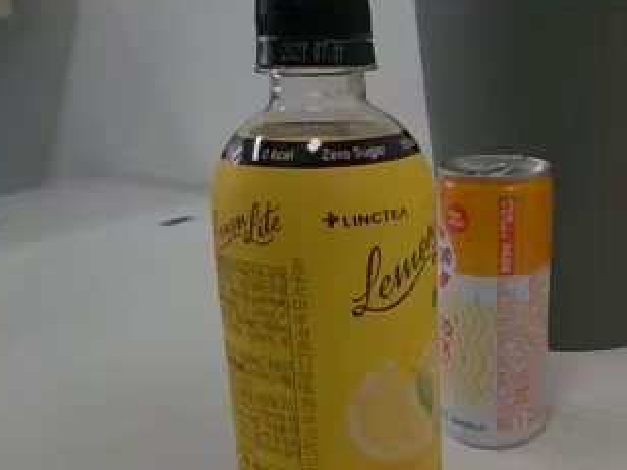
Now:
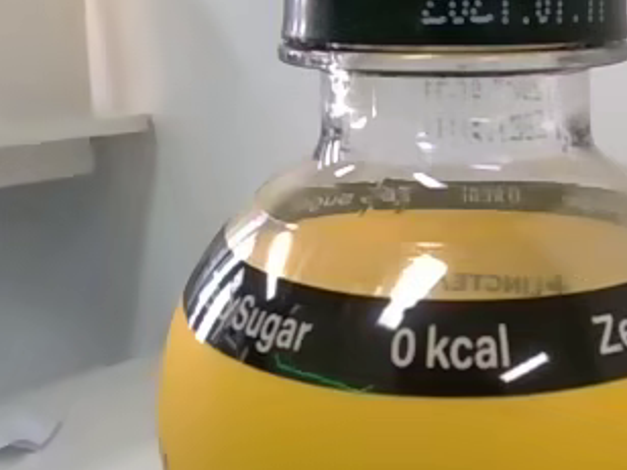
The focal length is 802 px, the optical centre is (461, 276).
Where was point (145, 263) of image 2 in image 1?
[65, 102]
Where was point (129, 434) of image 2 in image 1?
[71, 221]
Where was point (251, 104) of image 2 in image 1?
out of view
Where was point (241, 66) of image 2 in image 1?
out of view
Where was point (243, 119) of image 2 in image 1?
out of view
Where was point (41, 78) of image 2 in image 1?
out of view
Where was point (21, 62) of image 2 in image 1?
out of view
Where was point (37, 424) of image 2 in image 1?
out of view
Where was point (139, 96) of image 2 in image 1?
out of view
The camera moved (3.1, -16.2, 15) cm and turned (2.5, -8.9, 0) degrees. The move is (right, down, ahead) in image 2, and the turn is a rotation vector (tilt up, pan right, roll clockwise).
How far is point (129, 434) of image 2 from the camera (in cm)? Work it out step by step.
Same point in image 1: (71, 221)
Lens distortion: small
Without the rotation = (71, 221) rotated by (-2.5, 8.9, 0) degrees = (216, 258)
Disparity in y = 258 - 434 = -176 px
Pixels from centre = 258 - 276 = -18 px
Depth = (focal length · move down - pixels from centre · move ahead) / disparity = (802 · (-16.2) - (-18) · 15) / (-176) = (-12992.4 - (-270)) / (-176) = -12722.4 / (-176) = 72.3 cm
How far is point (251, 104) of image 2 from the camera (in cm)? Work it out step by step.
Same point in image 1: out of view, so can't triangulate
Depth ≈ 75.2 cm
